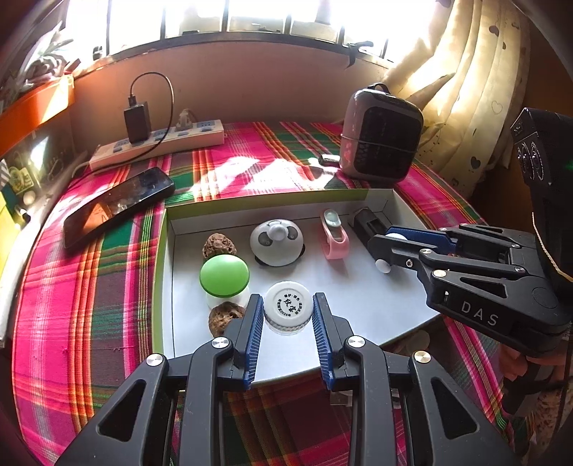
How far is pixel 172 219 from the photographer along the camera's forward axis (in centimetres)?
17.9

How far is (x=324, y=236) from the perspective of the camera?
0.209 metres

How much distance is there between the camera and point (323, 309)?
0.103 m

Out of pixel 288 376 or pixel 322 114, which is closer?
pixel 288 376

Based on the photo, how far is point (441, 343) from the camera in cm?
14.8

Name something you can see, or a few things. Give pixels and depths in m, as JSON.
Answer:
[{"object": "white round bottle cap", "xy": [287, 308], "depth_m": 0.110}, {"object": "shallow white cardboard tray", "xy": [358, 195], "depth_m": 0.224}]

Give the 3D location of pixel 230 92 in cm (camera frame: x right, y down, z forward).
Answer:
(-12.5, -33.8, 40.0)

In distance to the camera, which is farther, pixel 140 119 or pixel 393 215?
pixel 140 119

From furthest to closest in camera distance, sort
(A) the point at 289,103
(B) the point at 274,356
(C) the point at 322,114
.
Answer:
(C) the point at 322,114 → (A) the point at 289,103 → (B) the point at 274,356

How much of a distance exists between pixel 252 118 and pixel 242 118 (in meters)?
0.023

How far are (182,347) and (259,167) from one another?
0.802 feet

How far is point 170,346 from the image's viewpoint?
120 mm

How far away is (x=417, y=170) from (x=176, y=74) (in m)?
0.558

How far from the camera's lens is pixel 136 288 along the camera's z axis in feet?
0.506

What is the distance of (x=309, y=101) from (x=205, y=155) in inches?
12.58

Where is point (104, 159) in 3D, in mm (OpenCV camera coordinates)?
(-308, -142, 259)

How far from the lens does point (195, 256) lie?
0.181 meters

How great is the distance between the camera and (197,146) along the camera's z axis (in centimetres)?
32.2
